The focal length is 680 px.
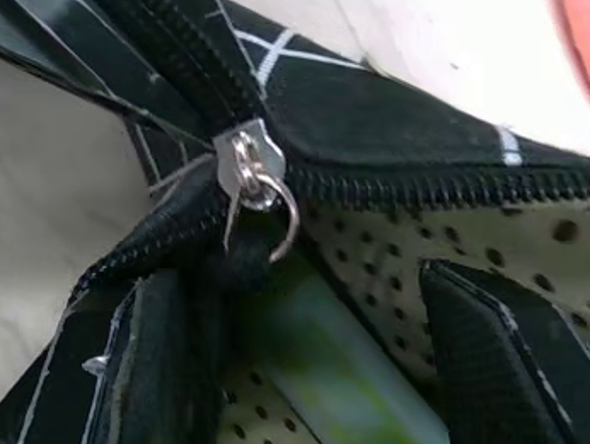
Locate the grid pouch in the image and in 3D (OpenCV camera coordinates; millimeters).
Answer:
[403, 128], at (15, -13, 97)

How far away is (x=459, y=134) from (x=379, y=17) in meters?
0.196

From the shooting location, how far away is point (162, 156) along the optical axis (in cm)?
17.7

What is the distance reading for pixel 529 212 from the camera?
10.3 centimetres

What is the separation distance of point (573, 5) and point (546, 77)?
49 millimetres

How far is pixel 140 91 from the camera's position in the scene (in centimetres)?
8.9

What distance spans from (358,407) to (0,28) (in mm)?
101

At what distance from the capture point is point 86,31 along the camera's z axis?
0.087m

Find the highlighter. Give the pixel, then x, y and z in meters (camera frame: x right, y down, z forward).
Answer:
[367, 419], at (0.015, 0.042, 0.143)

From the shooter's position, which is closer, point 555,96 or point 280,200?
point 280,200

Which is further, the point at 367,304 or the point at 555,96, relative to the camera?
the point at 555,96

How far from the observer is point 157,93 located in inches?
3.53

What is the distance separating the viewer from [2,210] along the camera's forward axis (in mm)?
159

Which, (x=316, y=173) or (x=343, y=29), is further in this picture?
(x=343, y=29)

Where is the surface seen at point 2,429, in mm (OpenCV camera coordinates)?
(-28, 20, 62)

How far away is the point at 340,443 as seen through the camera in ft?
0.473

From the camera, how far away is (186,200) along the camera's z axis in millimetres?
95

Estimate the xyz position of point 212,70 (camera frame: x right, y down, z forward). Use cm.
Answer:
(-1.1, -2.0, 8.9)

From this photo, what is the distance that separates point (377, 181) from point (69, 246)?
101mm
